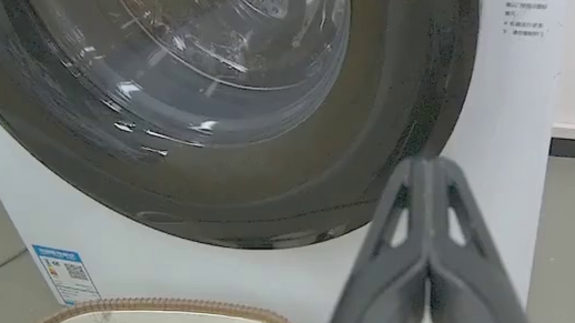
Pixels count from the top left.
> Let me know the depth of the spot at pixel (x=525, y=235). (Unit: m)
0.462 m.
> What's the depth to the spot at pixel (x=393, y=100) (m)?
0.399 m.
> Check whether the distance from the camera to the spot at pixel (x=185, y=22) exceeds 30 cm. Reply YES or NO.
YES.
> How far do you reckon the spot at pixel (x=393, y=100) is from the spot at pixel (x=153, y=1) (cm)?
26.1 cm.
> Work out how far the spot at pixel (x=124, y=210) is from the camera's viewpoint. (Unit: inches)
23.3 in.
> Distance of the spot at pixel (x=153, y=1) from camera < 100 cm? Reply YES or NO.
YES.
